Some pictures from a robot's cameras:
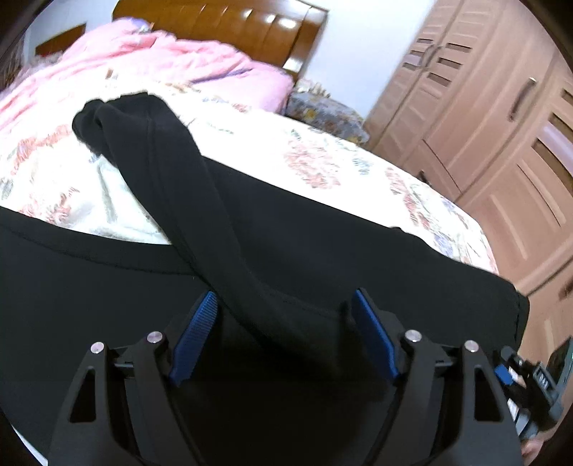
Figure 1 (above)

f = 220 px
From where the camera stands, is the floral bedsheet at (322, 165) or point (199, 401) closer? point (199, 401)
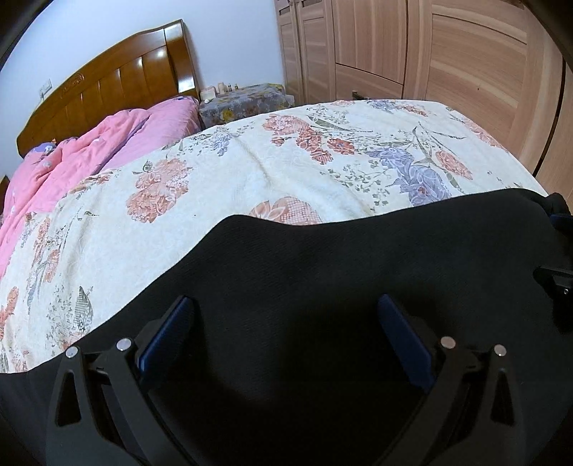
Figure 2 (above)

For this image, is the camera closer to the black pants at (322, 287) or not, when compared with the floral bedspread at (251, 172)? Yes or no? yes
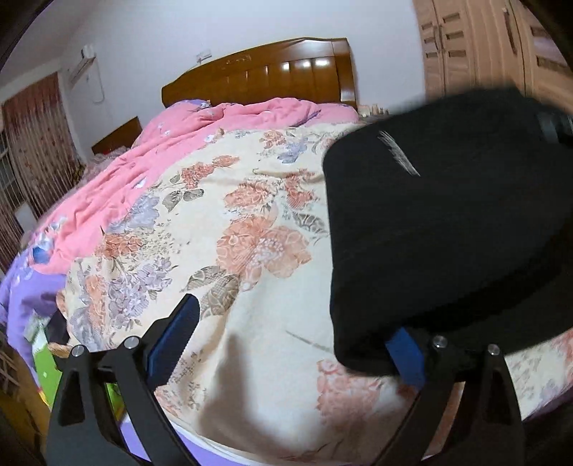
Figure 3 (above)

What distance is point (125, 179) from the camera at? 0.641 m
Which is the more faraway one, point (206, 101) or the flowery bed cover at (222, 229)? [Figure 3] point (206, 101)
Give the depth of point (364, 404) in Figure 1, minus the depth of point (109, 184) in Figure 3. -0.504 m
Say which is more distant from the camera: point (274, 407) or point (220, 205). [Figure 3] point (220, 205)
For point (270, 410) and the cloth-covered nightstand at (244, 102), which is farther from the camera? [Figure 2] the cloth-covered nightstand at (244, 102)
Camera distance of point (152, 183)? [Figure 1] 0.152 m
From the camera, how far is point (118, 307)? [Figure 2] 0.124 m
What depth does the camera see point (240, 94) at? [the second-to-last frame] 1.147 m
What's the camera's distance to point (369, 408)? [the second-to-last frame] 0.071 m
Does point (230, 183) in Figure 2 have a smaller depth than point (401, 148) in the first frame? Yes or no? yes
